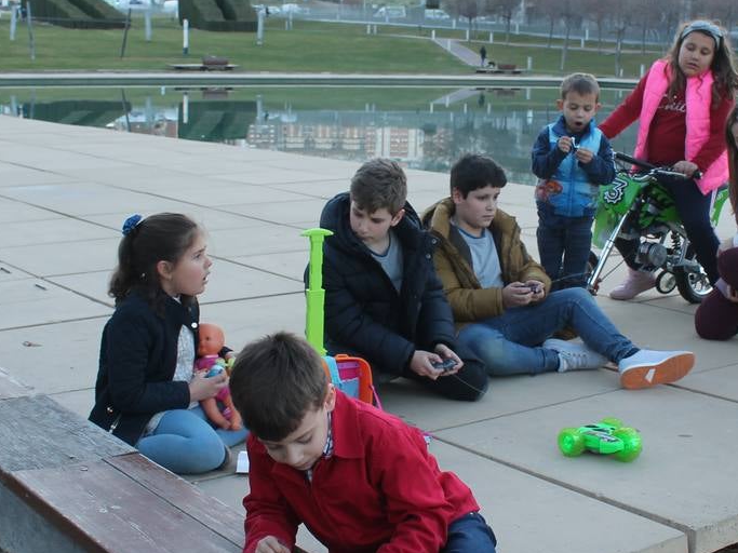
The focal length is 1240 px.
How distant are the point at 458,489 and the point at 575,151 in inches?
142

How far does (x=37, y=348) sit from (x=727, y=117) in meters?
3.72

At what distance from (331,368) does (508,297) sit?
1468mm

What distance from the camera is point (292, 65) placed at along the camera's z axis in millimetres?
54408

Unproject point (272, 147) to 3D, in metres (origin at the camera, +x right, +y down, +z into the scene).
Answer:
(-1.48, -1.99, 19.23)

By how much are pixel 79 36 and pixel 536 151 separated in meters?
59.4

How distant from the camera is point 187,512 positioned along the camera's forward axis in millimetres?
3607

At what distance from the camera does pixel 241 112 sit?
27792mm

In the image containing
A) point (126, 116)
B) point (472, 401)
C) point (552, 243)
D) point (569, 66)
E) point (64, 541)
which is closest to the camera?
point (64, 541)

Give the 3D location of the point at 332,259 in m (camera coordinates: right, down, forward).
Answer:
(-0.15, -0.07, 4.98)

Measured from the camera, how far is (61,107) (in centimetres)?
2824

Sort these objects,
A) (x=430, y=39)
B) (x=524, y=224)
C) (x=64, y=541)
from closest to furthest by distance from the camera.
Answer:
(x=64, y=541)
(x=524, y=224)
(x=430, y=39)

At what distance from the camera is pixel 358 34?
79.0 metres

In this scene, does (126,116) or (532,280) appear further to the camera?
(126,116)

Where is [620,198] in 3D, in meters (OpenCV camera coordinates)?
(1.41, -0.44, 6.93)

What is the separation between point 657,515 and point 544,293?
1.88m

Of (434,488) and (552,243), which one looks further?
(552,243)

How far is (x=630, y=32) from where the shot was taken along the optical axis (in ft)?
249

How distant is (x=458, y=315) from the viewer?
18.1 feet

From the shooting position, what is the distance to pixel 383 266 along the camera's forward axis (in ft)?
16.2

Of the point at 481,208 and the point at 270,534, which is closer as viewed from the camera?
the point at 270,534

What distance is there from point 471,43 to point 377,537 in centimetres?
7307

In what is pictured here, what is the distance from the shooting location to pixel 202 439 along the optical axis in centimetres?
426
